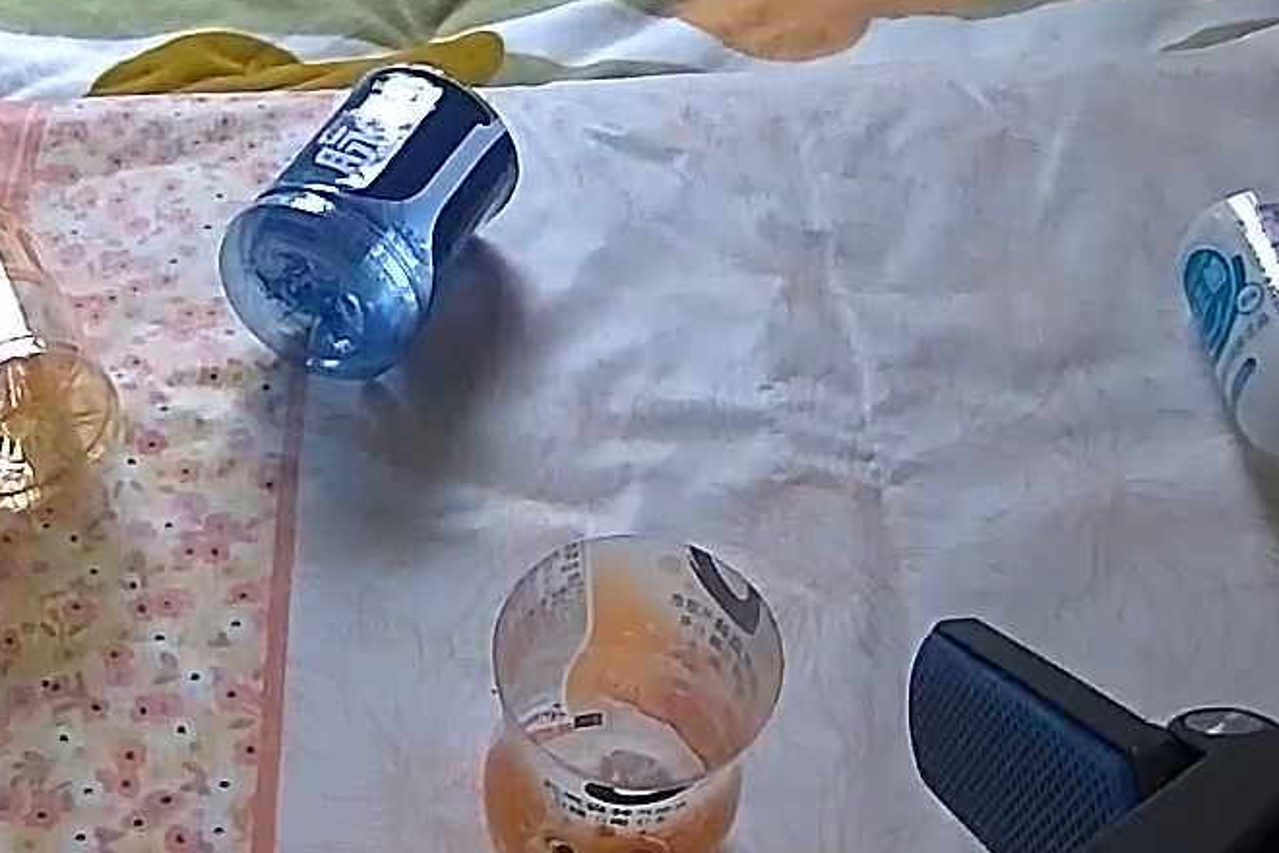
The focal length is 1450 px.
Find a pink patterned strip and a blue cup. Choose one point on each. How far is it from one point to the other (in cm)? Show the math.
Pink patterned strip: pixel (12, 516), depth ≈ 40.9 cm
Blue cup: pixel (371, 216), depth ≈ 41.1 cm
Gap in the image plane ≈ 13.7 cm
Depth gap = 41.1 - 40.9 = 0.2 cm
Straight-line distance = sqrt(gap in the image plane^2 + depth gap^2) = sqrt(13.7^2 + 0.2^2) = 13.7 cm
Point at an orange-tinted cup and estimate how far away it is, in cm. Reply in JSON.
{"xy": [632, 739], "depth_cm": 27.7}
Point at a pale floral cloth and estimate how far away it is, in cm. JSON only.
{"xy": [865, 361], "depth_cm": 44.7}
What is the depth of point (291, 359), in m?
0.44
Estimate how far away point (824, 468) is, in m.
0.42
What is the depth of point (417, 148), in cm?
43.1
